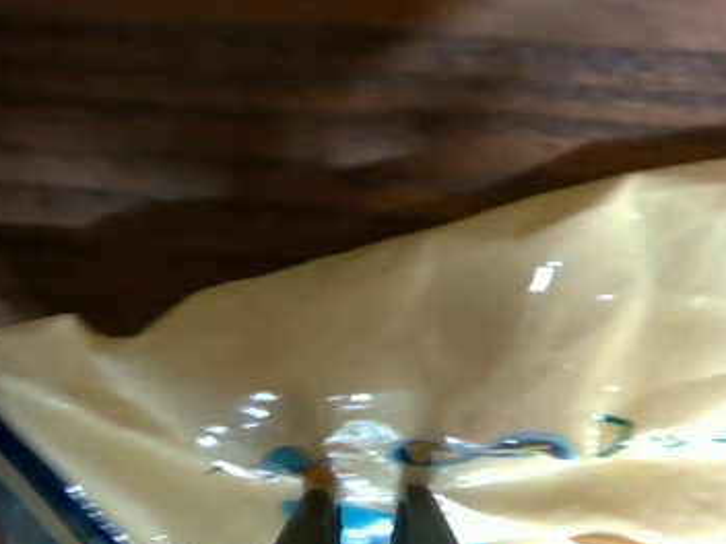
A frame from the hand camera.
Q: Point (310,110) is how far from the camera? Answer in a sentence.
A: Measured from the camera, point (310,110) is 6.5 cm away.
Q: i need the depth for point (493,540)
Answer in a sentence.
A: The distance from the camera to point (493,540) is 10.5 cm.
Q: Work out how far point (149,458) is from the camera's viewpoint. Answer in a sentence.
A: In camera coordinates, point (149,458) has a depth of 9.0 cm.
